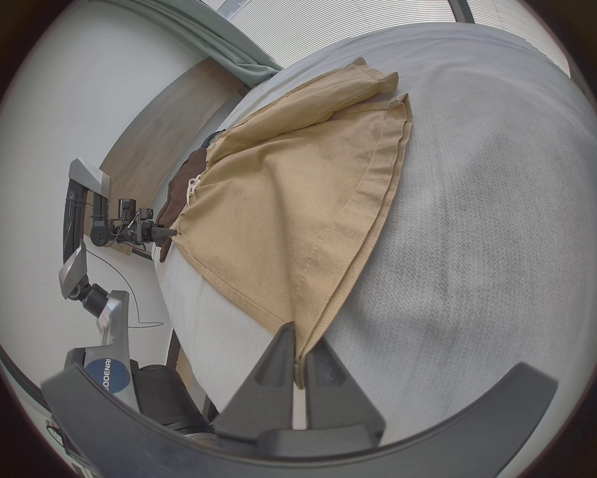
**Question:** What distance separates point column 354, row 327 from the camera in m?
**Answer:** 0.082 m.

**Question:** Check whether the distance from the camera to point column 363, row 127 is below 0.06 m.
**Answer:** No.

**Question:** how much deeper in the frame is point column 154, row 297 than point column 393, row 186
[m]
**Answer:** 0.720 m.

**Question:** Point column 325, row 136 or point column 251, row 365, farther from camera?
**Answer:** Point column 325, row 136.

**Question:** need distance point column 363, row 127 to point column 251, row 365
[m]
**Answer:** 0.233 m.

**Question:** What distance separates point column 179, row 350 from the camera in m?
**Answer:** 0.920 m.

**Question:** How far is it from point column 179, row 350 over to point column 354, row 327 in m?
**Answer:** 1.500 m.

